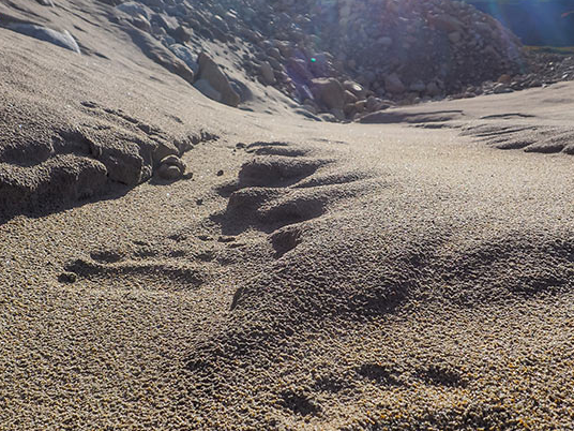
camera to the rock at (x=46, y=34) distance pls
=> approx. 2902 mm
